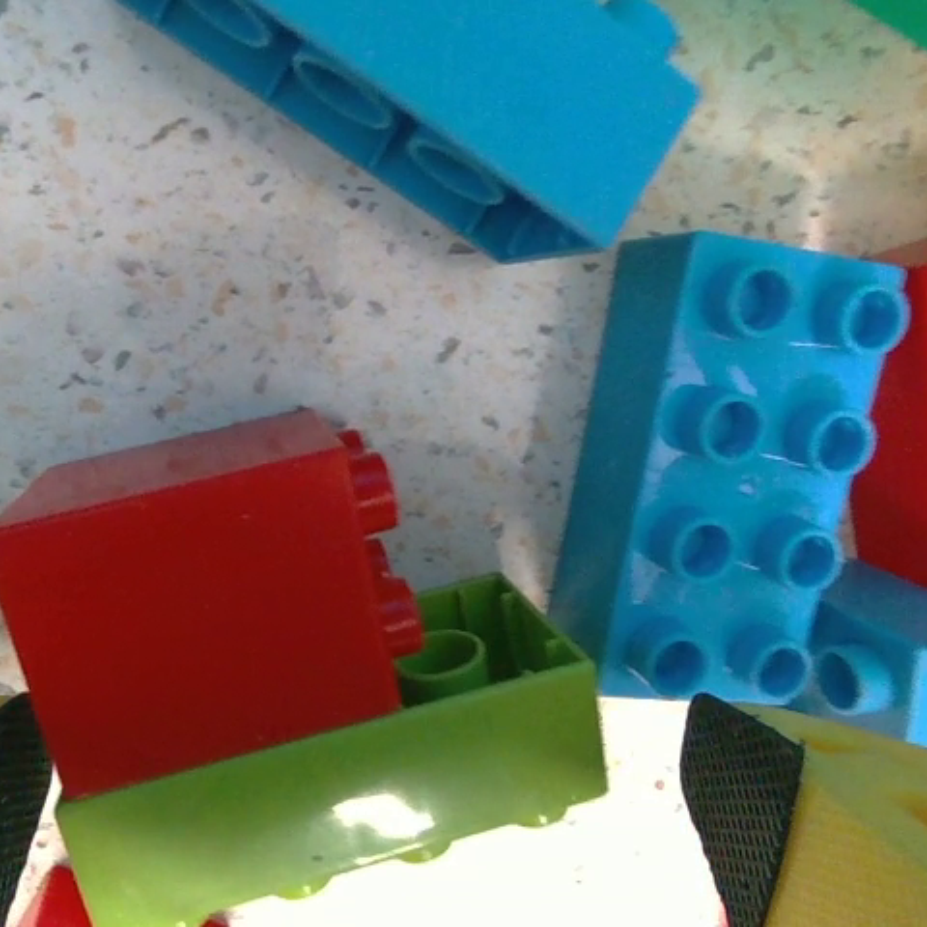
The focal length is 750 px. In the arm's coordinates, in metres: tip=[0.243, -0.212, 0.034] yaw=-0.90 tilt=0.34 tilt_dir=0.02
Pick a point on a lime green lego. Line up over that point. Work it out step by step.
Lime green lego: at (337, 792)
Spot straight below the gripper: (365, 738)
Error right in the picture ≈ -0.005 m
Error up in the picture ≈ -0.001 m
Picture right, in the arm's axes = (cos(yaw), sin(yaw)) = (cos(-0.90), sin(-0.90)) = (0.622, -0.783)
Picture up, in the arm's axes = (-sin(yaw), cos(yaw)) = (0.783, 0.622)
Move = error right × picture right + error up × picture up = -0.005 × (0.622, -0.783) + (-0.001) × (0.783, 0.622) = (-0.004, 0.003) m
Target = tip + move = (0.243, -0.212) + (-0.004, 0.003) = (0.239, -0.209) m
Distance to move = √((-0.004)² + 0.003²) = 0.005 m
Lined up before the move (within 0.02 m)? 0.005 < 0.02, so yes
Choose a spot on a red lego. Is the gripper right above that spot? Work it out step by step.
Red lego: at (199, 601)
Spot straight below the gripper: (365, 738)
Error right in the picture ≈ -0.019 m
Error up in the picture ≈ 0.023 m
Picture right, in the arm's axes = (cos(yaw), sin(yaw)) = (cos(-0.90), sin(-0.90)) = (0.622, -0.783)
Picture up, in the arm's axes = (-sin(yaw), cos(yaw)) = (0.783, 0.622)
Move = error right × picture right + error up × picture up = -0.019 × (0.622, -0.783) + 0.023 × (0.783, 0.622) = (0.006, 0.029) m
Target = tip + move = (0.243, -0.212) + (0.006, 0.029) = (0.249, -0.183) m
Distance to move = √(0.006² + 0.029²) = 0.030 m
Lined up (within 0.02 m)? 0.030 ≥ 0.02, so no
